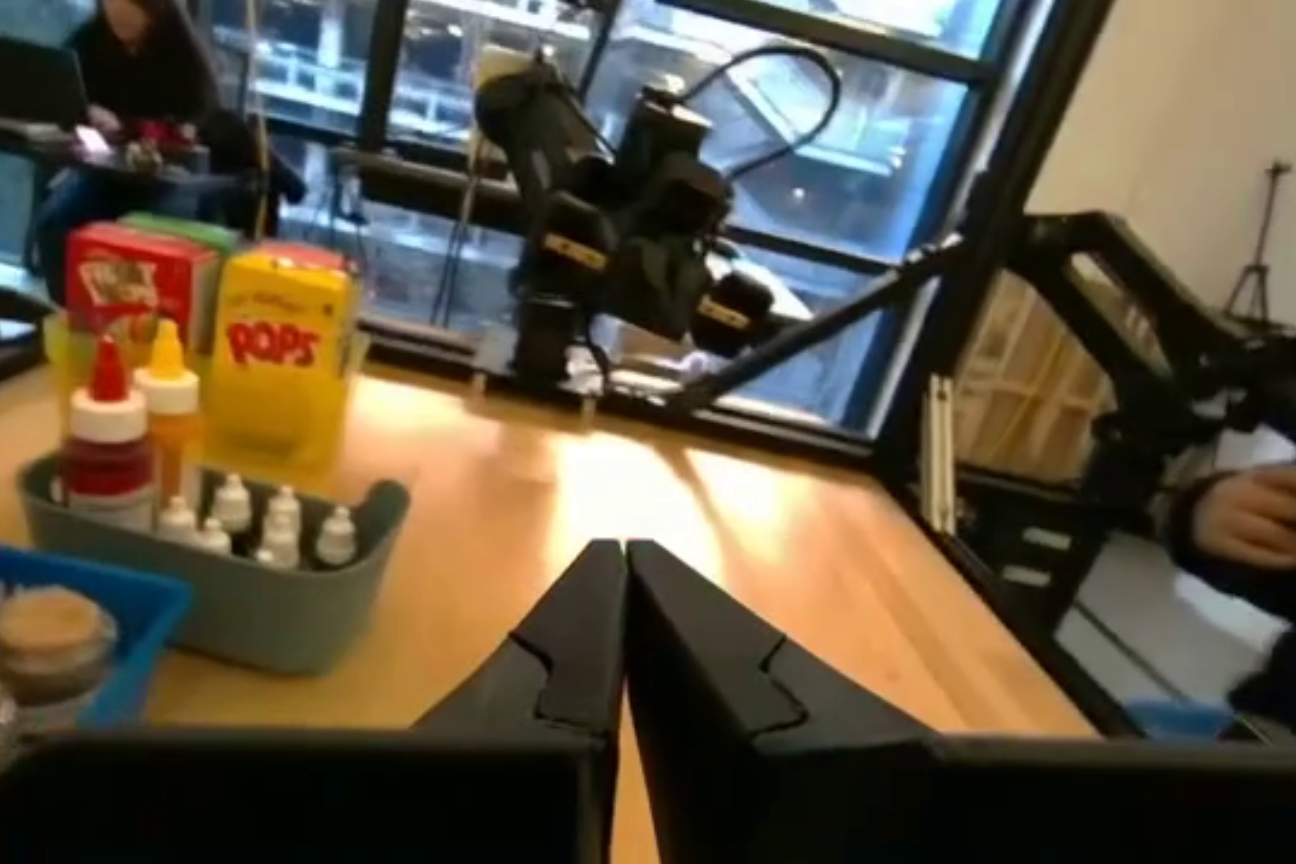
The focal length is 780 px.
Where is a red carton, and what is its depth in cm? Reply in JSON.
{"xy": [143, 273], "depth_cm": 46.3}
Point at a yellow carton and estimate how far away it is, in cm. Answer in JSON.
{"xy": [283, 355], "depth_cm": 49.3}
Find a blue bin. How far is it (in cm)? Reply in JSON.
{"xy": [143, 597], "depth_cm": 28.0}
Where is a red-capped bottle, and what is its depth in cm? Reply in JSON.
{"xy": [107, 452], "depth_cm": 31.7}
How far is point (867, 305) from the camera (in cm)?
73.4
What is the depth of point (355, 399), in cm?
64.8
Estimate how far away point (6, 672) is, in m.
0.236
